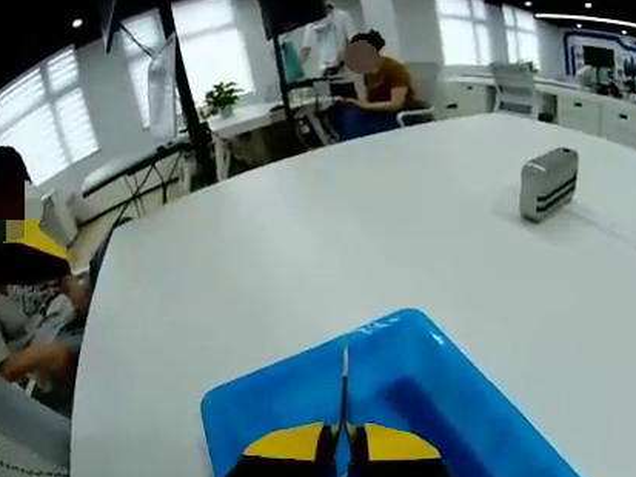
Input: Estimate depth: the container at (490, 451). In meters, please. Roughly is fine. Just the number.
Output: 0.11
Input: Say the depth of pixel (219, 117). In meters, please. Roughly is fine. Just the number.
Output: 2.72
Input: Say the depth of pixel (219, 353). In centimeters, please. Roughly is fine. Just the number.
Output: 24
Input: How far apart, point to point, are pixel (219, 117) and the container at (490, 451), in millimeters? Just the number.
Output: 3037
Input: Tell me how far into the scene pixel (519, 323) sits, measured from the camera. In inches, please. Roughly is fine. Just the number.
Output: 8
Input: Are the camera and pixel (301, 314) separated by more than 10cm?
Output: yes
